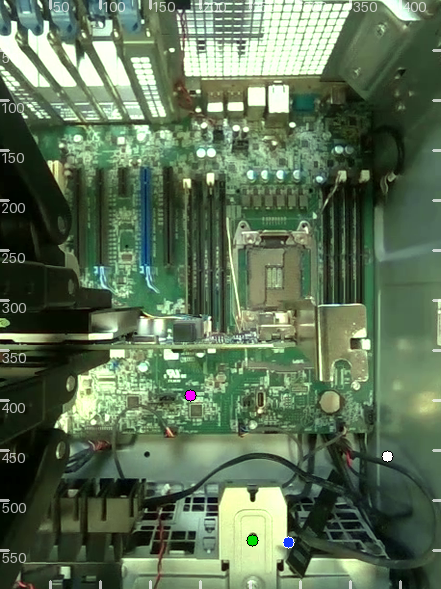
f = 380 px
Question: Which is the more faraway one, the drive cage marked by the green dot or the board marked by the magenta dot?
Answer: The board

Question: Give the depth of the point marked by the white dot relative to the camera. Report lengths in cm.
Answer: 31.9 centimeters

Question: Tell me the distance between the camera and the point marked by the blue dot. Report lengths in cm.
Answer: 27.5 centimeters

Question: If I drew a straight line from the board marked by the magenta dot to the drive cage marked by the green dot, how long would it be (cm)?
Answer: 12.6 centimeters

